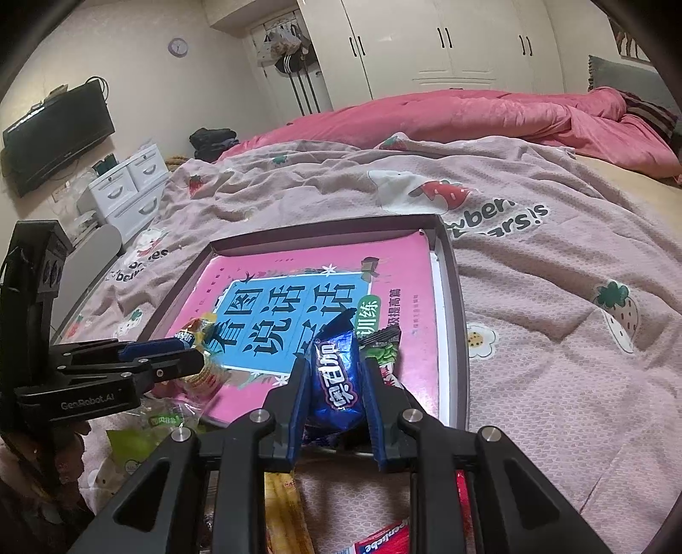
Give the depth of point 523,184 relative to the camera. 28.3 cm, roughly.
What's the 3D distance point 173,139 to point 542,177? Around 231.1 cm.
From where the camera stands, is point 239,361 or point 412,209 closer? Point 239,361, it seems.
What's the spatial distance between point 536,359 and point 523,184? I'd say 28.1 cm.
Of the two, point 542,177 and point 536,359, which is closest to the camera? Should be point 536,359.
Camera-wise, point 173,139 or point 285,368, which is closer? The nearer one is point 285,368.
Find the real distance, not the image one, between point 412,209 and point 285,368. The distance is about 24.4 cm.
